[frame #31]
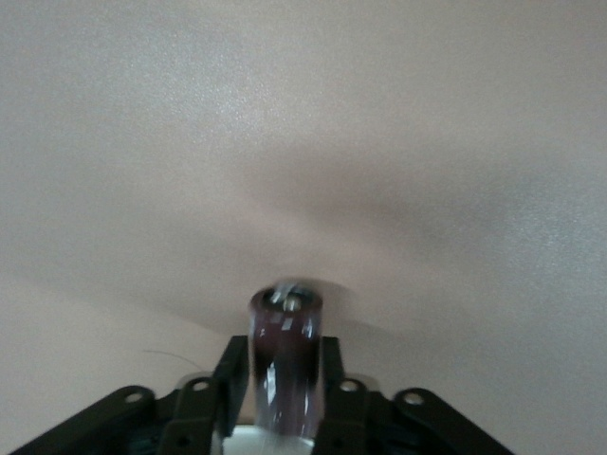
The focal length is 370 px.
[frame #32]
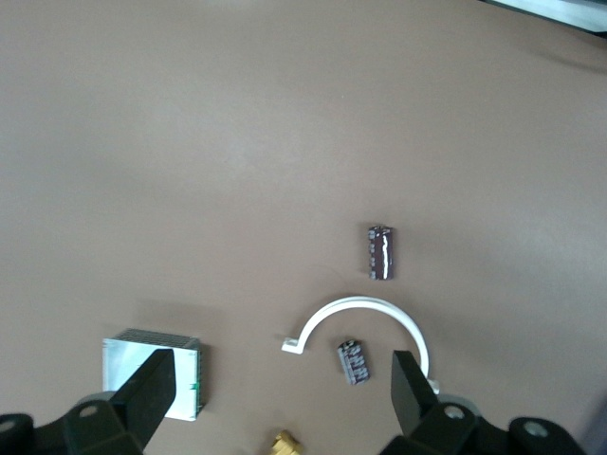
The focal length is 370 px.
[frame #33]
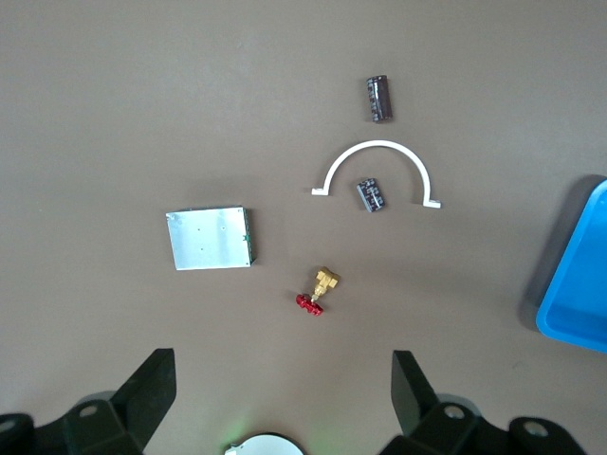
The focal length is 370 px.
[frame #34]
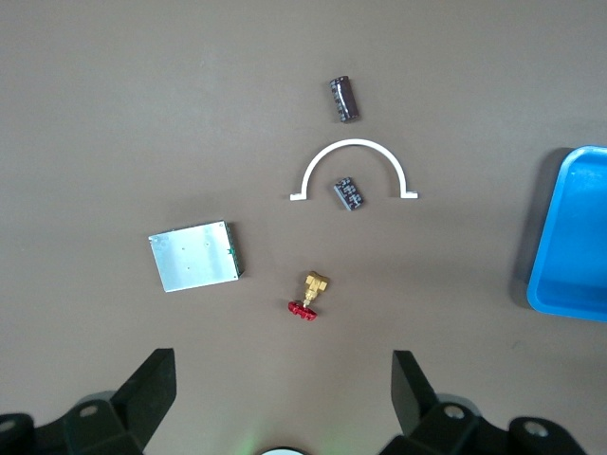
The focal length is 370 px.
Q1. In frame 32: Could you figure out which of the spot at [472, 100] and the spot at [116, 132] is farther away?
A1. The spot at [116, 132]

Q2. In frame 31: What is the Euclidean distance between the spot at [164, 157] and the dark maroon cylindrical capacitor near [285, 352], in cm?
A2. 10.2 cm

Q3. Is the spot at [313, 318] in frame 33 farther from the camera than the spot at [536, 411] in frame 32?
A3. Yes

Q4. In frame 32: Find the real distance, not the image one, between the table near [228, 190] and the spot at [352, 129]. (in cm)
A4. 17.4 cm

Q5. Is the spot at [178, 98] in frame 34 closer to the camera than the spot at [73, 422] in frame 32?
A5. No

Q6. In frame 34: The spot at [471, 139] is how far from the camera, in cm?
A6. 56.6 cm

